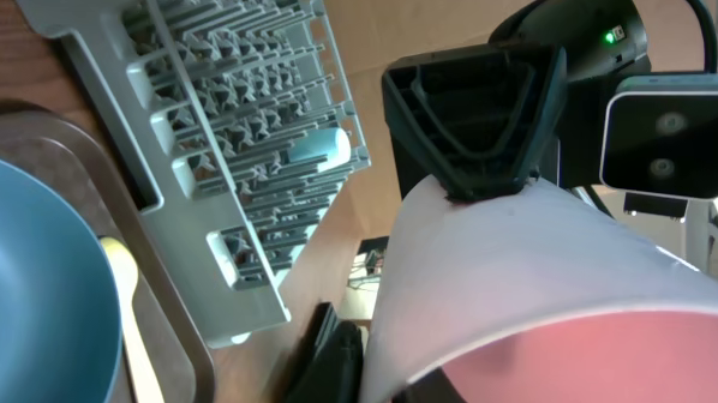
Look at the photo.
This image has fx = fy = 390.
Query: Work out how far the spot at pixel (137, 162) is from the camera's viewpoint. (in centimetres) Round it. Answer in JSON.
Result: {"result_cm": 33}
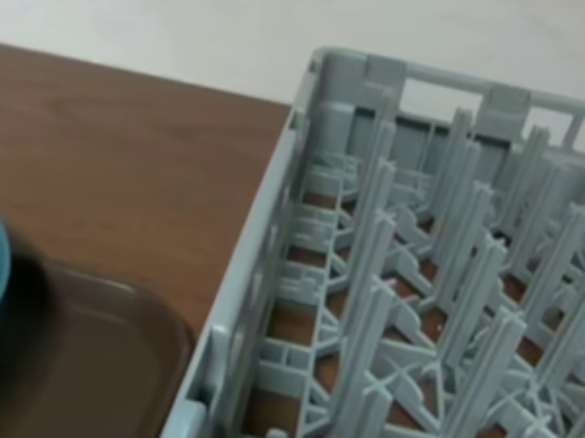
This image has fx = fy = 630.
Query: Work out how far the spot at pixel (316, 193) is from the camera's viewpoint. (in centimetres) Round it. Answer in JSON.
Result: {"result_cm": 47}
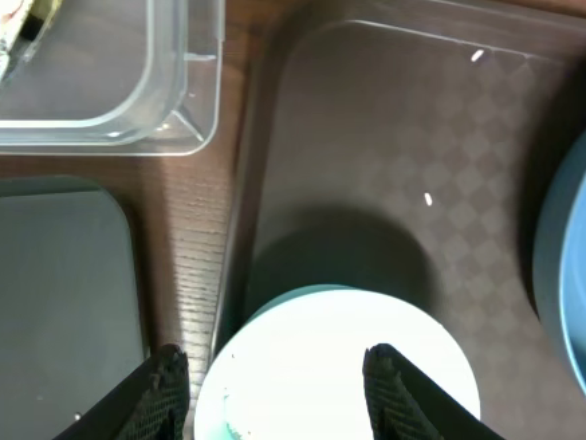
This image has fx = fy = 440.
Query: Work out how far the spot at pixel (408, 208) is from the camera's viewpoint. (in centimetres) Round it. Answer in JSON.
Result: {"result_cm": 22}
